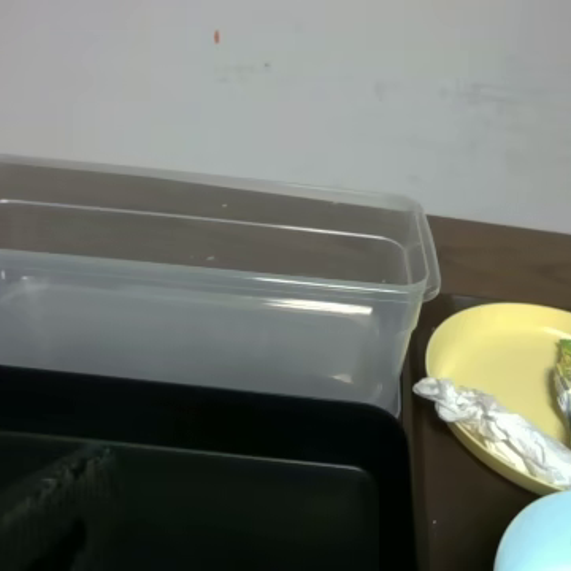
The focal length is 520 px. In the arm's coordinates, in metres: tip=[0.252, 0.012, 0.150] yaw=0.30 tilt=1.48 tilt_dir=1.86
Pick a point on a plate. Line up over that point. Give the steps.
Plate: pixel (497, 357)
Spot straight below the gripper: below the picture
Offset right in the picture ≈ 0.125 m
Offset up in the picture ≈ 0.236 m
Picture right, in the arm's axes = (cos(yaw), sin(yaw)) = (cos(0.30), sin(0.30)) = (0.955, 0.296)
Picture up, in the arm's axes = (-sin(yaw), cos(yaw)) = (-0.296, 0.955)
Move = offset right × picture right + offset up × picture up = 0.125 × (0.955, 0.296) + 0.236 × (-0.296, 0.955) = (0.050, 0.262) m
New position = tip + move = (0.252, 0.012) + (0.050, 0.262) = (0.302, 0.274) m
Length of the move = √(0.050² + 0.262²) = 0.267 m
Already lined up (within 0.02 m)? 0.267 ≥ 0.02, so no
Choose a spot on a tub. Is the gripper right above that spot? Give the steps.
Tub: pixel (165, 286)
Spot straight below the gripper: below the picture
Offset right in the picture ≈ -0.087 m
Offset up in the picture ≈ 0.153 m
Picture right, in the arm's axes = (cos(yaw), sin(yaw)) = (cos(0.30), sin(0.30)) = (0.955, 0.296)
Picture up, in the arm's axes = (-sin(yaw), cos(yaw)) = (-0.296, 0.955)
Move = offset right × picture right + offset up × picture up = -0.087 × (0.955, 0.296) + 0.153 × (-0.296, 0.955) = (-0.128, 0.120) m
New position = tip + move = (0.252, 0.012) + (-0.128, 0.120) = (0.124, 0.132) m
Length of the move = √((-0.128)² + 0.120²) = 0.175 m
Lined up (within 0.02 m)? 0.175 ≥ 0.02, so no
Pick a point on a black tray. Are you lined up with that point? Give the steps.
Black tray: pixel (165, 478)
Spot straight below the gripper: below the picture
Offset right in the picture ≈ -0.080 m
Offset up in the picture ≈ 0.114 m
Picture right, in the arm's axes = (cos(yaw), sin(yaw)) = (cos(0.30), sin(0.30)) = (0.955, 0.296)
Picture up, in the arm's axes = (-sin(yaw), cos(yaw)) = (-0.296, 0.955)
Move = offset right × picture right + offset up × picture up = -0.080 × (0.955, 0.296) + 0.114 × (-0.296, 0.955) = (-0.110, 0.085) m
New position = tip + move = (0.252, 0.012) + (-0.110, 0.085) = (0.142, 0.097) m
Length of the move = √((-0.110)² + 0.085²) = 0.139 m
Lined up (within 0.02 m)? 0.139 ≥ 0.02, so no
